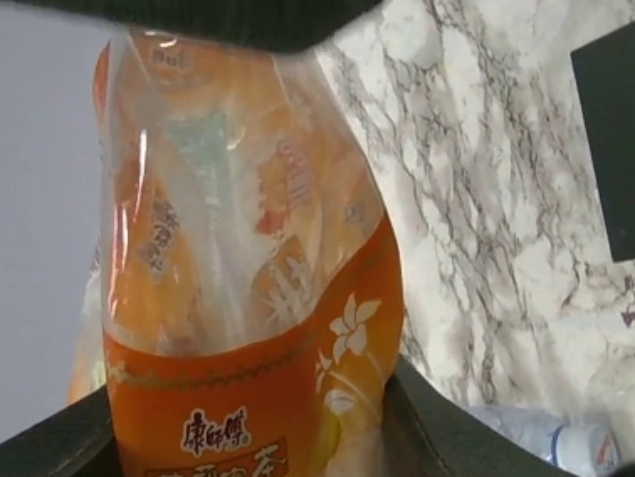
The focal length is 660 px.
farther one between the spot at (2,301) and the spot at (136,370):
The spot at (2,301).
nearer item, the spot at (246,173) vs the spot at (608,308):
The spot at (246,173).
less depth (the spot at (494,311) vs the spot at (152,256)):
The spot at (152,256).
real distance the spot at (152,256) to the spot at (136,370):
16mm.
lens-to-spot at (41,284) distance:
667mm.
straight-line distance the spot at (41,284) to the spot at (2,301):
41mm.
